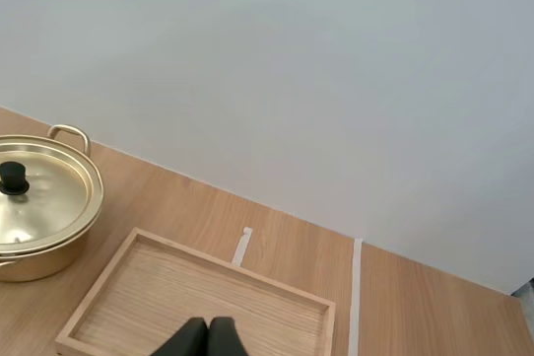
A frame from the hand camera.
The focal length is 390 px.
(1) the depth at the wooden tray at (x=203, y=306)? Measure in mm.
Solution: Approximately 432 mm.
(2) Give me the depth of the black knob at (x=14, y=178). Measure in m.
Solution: Maybe 0.367 m.
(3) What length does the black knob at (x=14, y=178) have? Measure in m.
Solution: close to 0.033 m
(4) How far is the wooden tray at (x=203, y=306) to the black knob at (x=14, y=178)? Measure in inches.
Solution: roughly 9.1 in
